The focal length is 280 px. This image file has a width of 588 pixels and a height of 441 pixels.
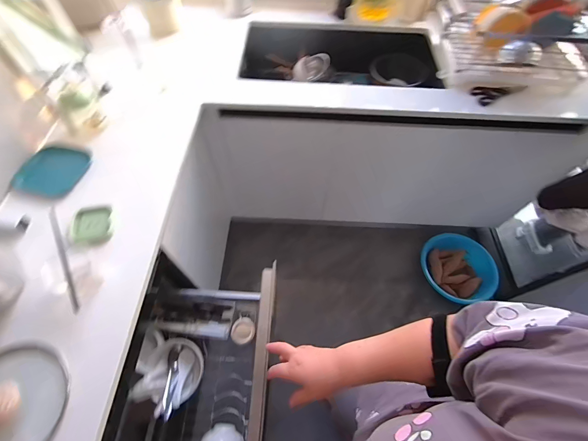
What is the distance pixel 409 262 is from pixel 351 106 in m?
0.874

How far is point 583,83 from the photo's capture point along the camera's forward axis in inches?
35.57

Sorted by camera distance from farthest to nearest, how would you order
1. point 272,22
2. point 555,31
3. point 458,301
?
point 458,301 > point 272,22 > point 555,31

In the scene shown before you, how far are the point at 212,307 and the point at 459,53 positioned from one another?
3.598ft

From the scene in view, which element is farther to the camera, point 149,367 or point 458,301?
point 458,301

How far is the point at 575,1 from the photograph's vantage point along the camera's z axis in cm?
82.5

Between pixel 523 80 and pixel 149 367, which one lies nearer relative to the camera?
pixel 149 367

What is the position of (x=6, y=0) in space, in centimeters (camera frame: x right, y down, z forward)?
(-60.2, -46.0, 59.6)

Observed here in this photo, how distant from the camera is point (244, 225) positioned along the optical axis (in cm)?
139.2

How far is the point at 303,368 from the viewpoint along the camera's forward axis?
0.445 meters

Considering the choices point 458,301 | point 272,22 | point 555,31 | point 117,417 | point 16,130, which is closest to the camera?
point 117,417

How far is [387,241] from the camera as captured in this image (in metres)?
1.474

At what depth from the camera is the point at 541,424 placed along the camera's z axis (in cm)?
18.0

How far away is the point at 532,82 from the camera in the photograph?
90.2cm

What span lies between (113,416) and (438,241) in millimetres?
1416

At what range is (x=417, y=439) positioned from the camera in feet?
0.814

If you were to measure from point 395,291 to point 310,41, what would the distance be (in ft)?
4.031

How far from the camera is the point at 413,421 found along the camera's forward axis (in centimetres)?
27.3

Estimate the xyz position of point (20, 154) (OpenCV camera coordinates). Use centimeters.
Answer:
(-65.3, -15.7, 68.0)

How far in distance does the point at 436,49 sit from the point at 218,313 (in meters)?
1.128

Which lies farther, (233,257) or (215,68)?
(233,257)

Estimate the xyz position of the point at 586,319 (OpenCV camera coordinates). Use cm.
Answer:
(23.8, 8.0, 23.2)

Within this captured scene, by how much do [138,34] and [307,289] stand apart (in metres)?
1.294
